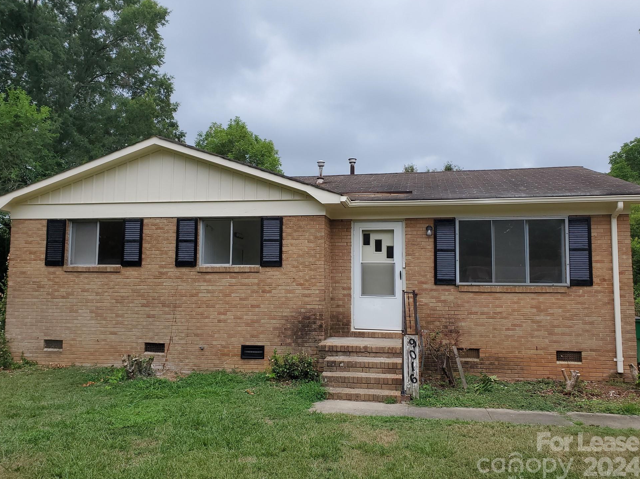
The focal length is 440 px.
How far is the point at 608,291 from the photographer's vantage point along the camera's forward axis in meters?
7.48

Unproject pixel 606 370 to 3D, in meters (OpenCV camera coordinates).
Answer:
(4.86, 2.22, 7.37)

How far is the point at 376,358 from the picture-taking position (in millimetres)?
7227

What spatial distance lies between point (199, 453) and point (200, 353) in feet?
13.3

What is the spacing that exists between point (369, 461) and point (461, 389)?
10.6 ft

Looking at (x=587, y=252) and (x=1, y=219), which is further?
(x=1, y=219)

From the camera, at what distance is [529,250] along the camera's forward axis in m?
7.81

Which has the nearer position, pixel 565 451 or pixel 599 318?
pixel 565 451

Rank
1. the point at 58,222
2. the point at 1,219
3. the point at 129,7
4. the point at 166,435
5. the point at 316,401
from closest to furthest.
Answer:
1. the point at 166,435
2. the point at 316,401
3. the point at 58,222
4. the point at 1,219
5. the point at 129,7

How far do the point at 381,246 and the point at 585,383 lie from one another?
415 centimetres

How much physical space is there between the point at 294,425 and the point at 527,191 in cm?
568

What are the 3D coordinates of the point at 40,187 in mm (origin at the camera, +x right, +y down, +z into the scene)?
(-5616, -1044, 8860)

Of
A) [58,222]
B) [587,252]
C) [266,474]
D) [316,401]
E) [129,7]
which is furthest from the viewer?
[129,7]

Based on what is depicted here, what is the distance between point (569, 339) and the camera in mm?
7518

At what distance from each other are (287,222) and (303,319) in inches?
72.8

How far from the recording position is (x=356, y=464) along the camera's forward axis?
4.13m

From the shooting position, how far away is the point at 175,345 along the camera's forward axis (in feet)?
27.6

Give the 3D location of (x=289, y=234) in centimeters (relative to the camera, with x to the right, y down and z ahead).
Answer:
(-58, -10, 826)

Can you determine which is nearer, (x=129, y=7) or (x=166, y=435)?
(x=166, y=435)

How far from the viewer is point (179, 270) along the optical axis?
28.1 feet

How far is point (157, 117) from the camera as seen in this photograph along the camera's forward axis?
28.0m

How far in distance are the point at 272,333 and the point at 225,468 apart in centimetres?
408

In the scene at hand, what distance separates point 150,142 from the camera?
8468 millimetres
